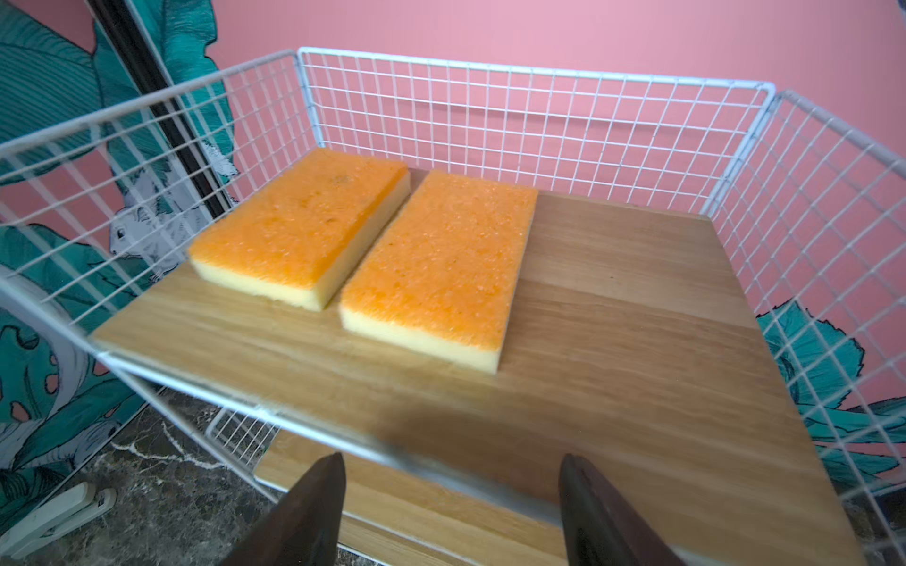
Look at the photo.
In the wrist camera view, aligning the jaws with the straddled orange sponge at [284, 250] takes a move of 7.5 cm left and 3.7 cm up.
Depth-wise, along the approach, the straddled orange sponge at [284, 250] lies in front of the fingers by 8.0 cm.
